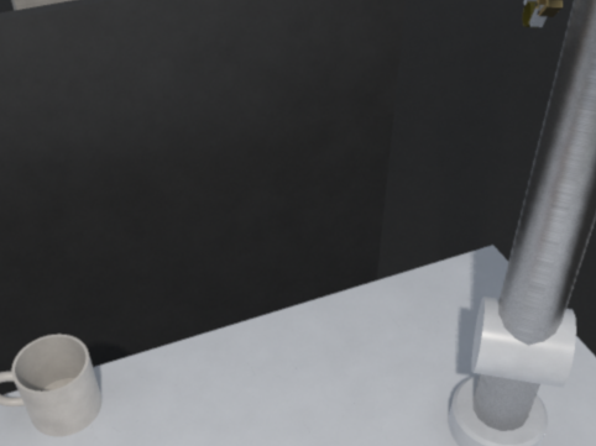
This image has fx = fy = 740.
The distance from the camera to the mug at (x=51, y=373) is 80.9 cm.
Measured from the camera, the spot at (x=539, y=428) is 74.1 cm away.
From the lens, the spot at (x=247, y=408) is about 79.8 cm away.
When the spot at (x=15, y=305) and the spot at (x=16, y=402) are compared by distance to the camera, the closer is the spot at (x=16, y=402).
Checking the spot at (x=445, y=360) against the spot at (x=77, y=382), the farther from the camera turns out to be the spot at (x=445, y=360).
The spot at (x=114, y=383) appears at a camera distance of 82.2 cm.
